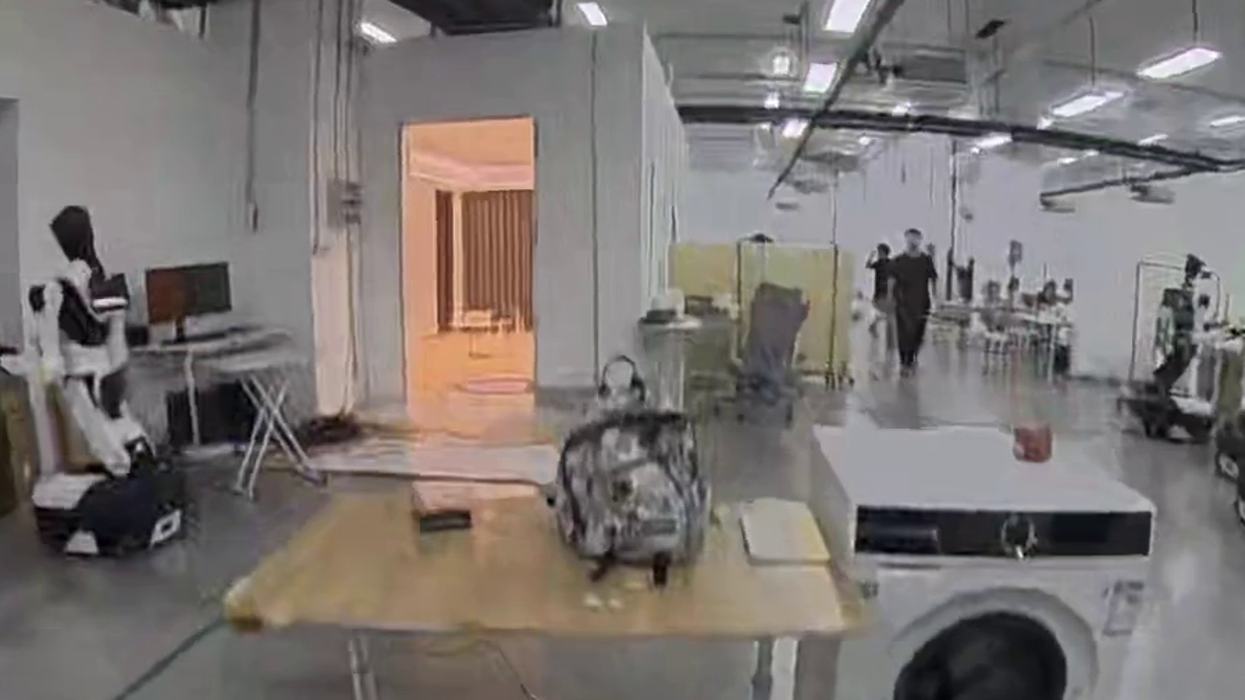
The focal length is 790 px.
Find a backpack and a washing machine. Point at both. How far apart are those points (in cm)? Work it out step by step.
Backpack: pixel (628, 493), depth ≈ 128.1 cm
Washing machine: pixel (989, 660), depth ≈ 137.1 cm
Gap across the image ≈ 75.0 cm
Depth gap = 137.1 - 128.1 = 9.0 cm
Straight-line distance = sqrt(gap across the image^2 + depth gap^2) = sqrt(75.0^2 + 9.0^2) = 75.5 cm
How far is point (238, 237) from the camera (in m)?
5.43
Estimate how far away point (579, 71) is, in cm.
577.8
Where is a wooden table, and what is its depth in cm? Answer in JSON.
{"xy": [536, 594], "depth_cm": 121.1}
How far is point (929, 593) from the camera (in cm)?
130.3
